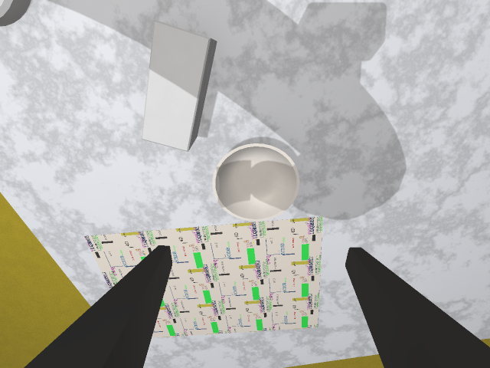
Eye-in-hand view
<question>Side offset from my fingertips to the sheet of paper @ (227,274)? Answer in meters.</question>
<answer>0.034 left</answer>
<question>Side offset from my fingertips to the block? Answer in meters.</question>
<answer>0.061 left</answer>
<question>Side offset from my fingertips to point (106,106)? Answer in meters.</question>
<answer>0.144 left</answer>
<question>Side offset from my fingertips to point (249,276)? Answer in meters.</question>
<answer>0.002 left</answer>
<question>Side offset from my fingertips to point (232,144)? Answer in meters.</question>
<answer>0.022 left</answer>
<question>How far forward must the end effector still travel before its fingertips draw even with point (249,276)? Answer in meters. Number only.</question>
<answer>0.135</answer>
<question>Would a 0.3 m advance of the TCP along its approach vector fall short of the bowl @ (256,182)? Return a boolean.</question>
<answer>False</answer>
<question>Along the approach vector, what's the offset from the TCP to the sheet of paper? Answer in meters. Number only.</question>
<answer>0.135</answer>
